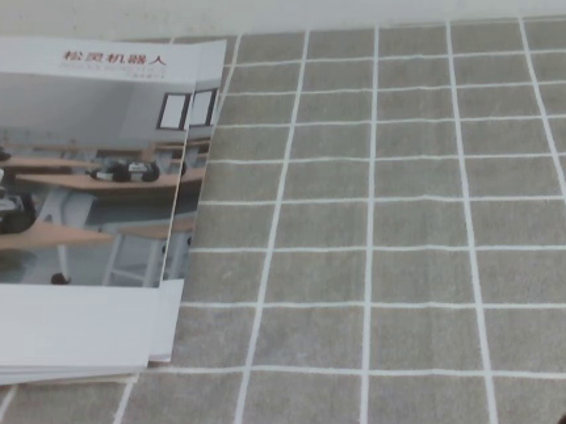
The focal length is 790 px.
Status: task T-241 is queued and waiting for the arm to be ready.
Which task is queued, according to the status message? The queued task is T-241.
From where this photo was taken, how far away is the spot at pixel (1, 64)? 525mm
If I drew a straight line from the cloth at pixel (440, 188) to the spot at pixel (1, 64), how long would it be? 296mm
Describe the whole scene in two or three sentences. A small stack of printed brochures lies on the left side of a grey surface with a grid of white lines. The top one has red Chinese characters and a picture of tables with dark devices on them. The rest of the surface is mostly empty, with a pale strip along the top edge of the view.
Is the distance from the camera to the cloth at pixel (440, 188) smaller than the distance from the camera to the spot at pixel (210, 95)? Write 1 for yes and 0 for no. 1
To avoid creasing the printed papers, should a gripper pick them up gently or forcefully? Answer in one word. Gently
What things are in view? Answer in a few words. Stacked printed brochures, grey checked surface
